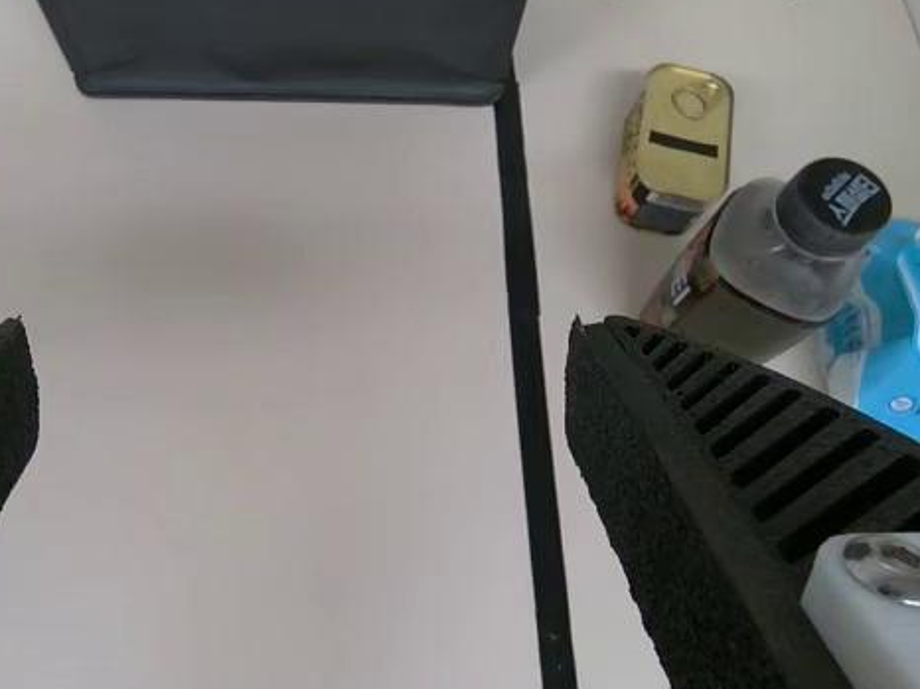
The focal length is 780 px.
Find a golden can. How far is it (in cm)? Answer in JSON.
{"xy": [678, 133], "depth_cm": 47.5}
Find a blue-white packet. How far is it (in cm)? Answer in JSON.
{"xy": [905, 342], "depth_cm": 40.9}
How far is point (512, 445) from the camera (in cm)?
44.0
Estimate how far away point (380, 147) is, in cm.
52.2
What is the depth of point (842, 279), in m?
0.337
